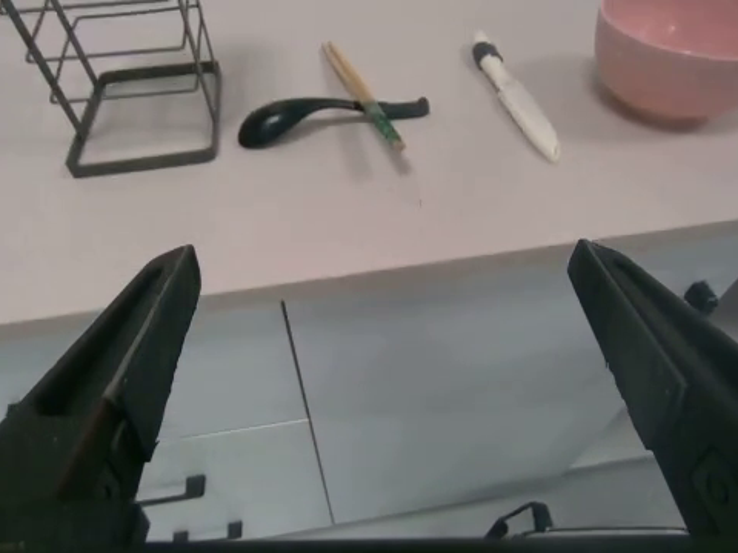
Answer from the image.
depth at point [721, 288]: 460 millimetres
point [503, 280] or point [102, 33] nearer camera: Point [503, 280]
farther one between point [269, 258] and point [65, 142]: Point [65, 142]
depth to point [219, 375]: 386 millimetres
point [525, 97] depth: 436 millimetres
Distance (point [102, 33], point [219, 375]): 411 millimetres
